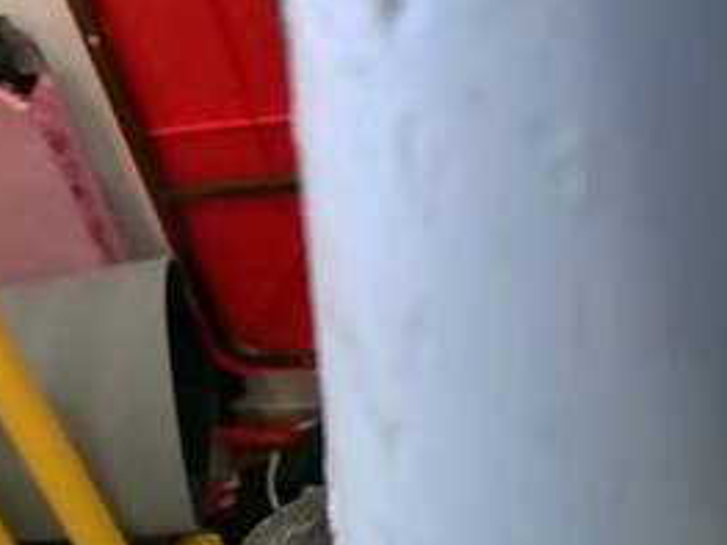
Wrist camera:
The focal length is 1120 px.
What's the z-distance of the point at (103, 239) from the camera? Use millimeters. 1187 millimeters
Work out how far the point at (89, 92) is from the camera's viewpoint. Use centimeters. 114.1 centimeters
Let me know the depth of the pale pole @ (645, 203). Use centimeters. 5.2 centimeters
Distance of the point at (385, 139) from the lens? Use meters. 0.055 meters
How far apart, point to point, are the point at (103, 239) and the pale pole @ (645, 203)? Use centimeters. 117.1 centimeters
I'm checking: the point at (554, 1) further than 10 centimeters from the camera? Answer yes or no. No
